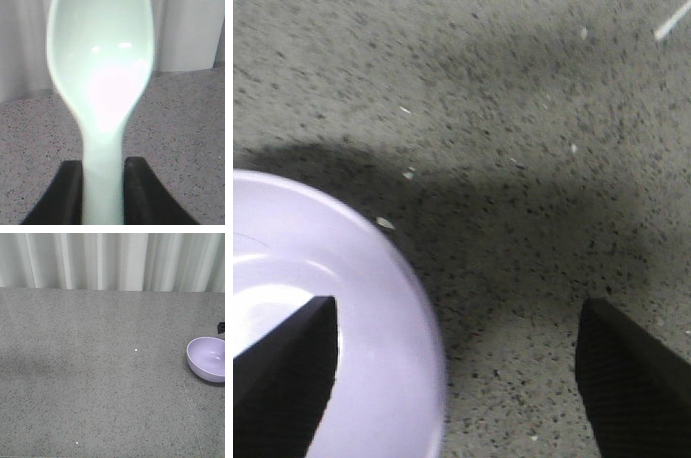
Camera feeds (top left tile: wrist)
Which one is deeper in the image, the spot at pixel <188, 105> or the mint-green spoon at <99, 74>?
Between the mint-green spoon at <99, 74> and the spot at pixel <188, 105>, the more distant from the lens is the spot at pixel <188, 105>.
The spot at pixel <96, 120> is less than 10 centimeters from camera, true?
no
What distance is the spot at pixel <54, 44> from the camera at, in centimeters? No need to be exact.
The camera is separated from the spot at pixel <54, 44> by 14 centimeters.
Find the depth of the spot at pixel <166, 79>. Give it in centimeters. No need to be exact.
Looking through the camera, the spot at pixel <166, 79> is about 72 centimeters away.
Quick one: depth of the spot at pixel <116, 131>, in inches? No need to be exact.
In camera coordinates, the spot at pixel <116, 131> has a depth of 5 inches.
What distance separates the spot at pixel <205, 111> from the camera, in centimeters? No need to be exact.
Along the camera's viewing axis, the spot at pixel <205, 111> is 65 centimeters out.
